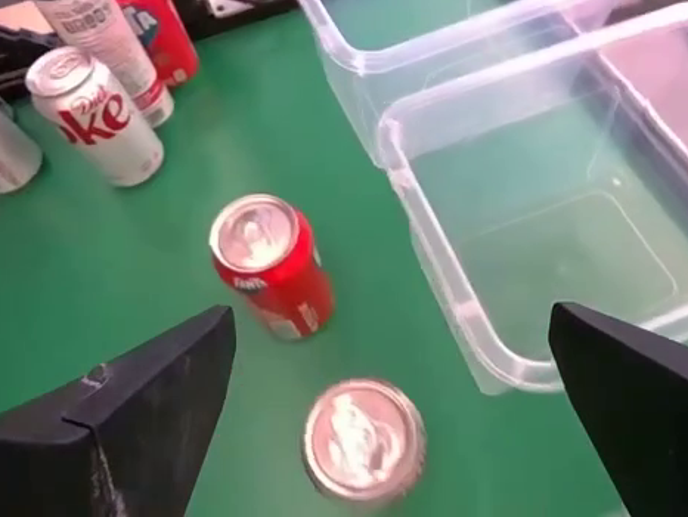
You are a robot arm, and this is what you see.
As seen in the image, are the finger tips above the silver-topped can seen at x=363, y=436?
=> Yes.
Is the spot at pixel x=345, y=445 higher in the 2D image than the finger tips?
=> No.
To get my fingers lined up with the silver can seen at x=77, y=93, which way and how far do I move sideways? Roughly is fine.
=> For the silver can seen at x=77, y=93: 0.24 metres left.
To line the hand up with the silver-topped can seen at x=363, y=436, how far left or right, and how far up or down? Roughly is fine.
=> That's 0.01 metres left and 0.11 metres down.
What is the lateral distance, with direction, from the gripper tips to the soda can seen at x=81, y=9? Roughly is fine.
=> From here, 0.24 metres left.
